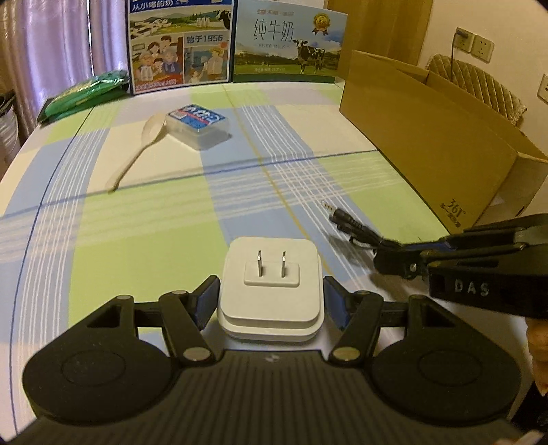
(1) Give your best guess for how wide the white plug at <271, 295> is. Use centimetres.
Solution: Close to 5.5 cm.
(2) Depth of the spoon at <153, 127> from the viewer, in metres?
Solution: Somewhere near 0.325 m.
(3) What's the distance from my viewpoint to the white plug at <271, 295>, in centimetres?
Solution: About 13.1 cm from the camera.
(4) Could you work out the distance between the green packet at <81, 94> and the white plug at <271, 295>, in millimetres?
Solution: It's about 544 mm.
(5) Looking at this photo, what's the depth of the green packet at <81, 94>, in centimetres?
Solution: Looks like 36.6 cm.
